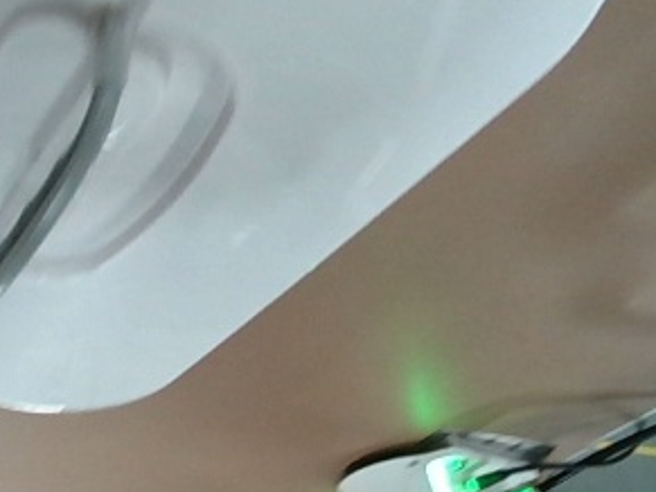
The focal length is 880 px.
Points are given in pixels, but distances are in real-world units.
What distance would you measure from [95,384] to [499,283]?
36.6cm

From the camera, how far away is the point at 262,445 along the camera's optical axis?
859mm

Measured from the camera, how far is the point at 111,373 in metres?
0.377

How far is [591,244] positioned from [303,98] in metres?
0.433

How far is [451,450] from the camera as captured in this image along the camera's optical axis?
90.2cm

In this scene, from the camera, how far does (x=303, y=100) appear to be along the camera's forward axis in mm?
260

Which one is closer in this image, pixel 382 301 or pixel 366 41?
pixel 366 41

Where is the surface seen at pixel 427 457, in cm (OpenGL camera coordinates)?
(10.0, -21.6, -89.7)

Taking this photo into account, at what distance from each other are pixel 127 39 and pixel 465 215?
0.385 m

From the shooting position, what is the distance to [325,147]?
0.279 meters

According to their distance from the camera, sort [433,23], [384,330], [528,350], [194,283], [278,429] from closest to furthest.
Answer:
[433,23] < [194,283] < [384,330] < [528,350] < [278,429]

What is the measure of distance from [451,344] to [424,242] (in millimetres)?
161

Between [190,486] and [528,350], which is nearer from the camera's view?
[528,350]

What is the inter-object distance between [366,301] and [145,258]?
35.6 centimetres

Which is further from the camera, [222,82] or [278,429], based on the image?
[278,429]

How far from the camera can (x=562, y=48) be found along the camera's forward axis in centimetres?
25.6

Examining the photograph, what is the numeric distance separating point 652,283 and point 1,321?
52.9cm

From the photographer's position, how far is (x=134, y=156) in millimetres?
272

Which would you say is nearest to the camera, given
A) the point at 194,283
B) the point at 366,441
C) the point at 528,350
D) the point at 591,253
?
the point at 194,283

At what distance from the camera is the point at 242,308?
13.81 inches

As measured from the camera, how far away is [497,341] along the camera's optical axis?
0.747 metres

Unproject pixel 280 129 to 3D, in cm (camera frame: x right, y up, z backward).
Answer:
(-1.5, 3.5, -26.9)

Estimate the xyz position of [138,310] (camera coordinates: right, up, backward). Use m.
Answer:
(-0.076, -0.026, -0.341)
